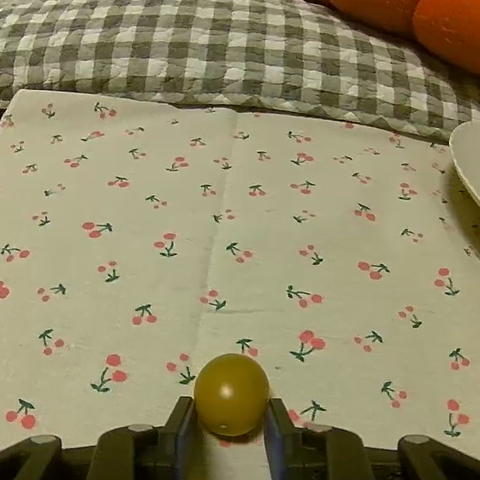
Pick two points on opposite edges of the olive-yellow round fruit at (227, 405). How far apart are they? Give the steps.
Physical size: about 3.0 cm
Endpoints: (218, 436), (243, 354)
Size in pixels = sqrt((243 - 218)^2 + (436 - 354)^2) = 86 px
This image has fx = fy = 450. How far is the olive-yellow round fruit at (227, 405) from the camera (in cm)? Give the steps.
Distance = focal length * physical size / size in pixels = 450 * 3.0 / 86 = 15.7 cm
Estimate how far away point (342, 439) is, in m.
0.10
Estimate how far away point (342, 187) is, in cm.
27.3
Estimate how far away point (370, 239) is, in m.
0.25
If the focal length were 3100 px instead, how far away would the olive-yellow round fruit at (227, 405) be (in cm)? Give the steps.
Distance = focal length * physical size / size in pixels = 3100 * 3.0 / 86 = 108.1 cm
